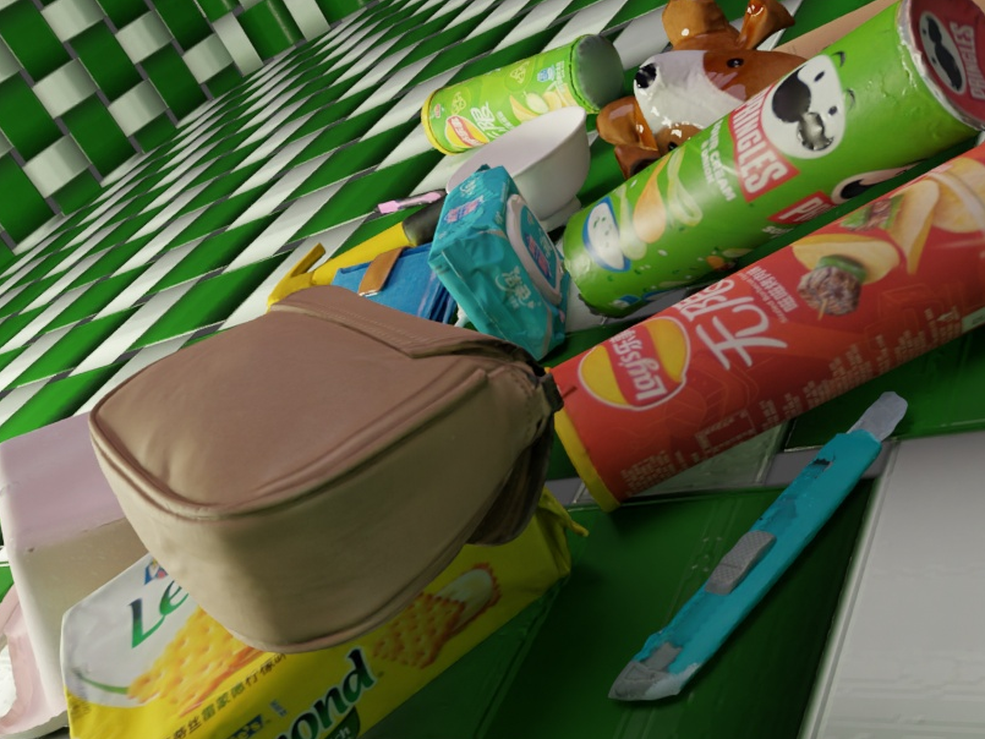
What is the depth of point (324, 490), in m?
0.40
